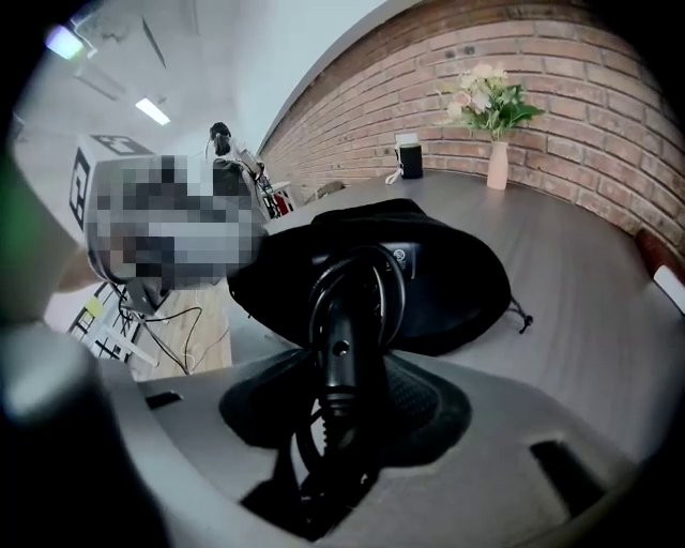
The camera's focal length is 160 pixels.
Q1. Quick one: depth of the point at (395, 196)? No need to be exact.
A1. Around 41 centimeters.

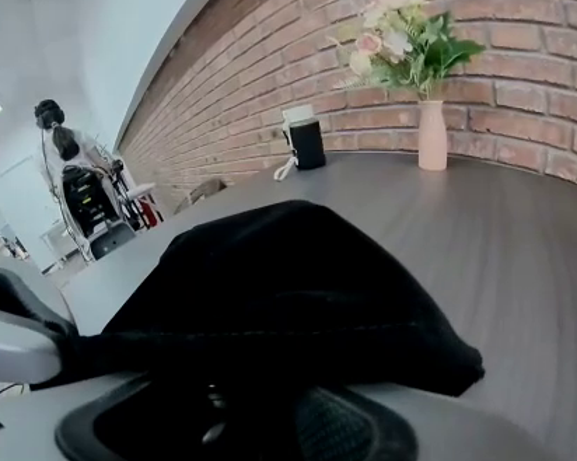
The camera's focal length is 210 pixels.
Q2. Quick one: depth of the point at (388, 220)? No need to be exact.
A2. Around 28 centimeters.

